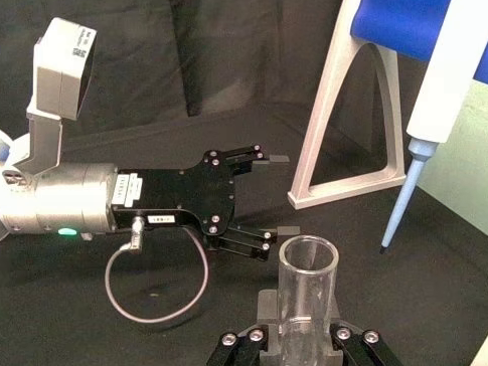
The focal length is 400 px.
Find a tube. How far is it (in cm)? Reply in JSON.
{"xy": [308, 256], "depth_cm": 14.4}
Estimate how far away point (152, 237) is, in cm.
44.7
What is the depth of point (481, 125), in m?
0.76
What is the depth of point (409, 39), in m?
0.33
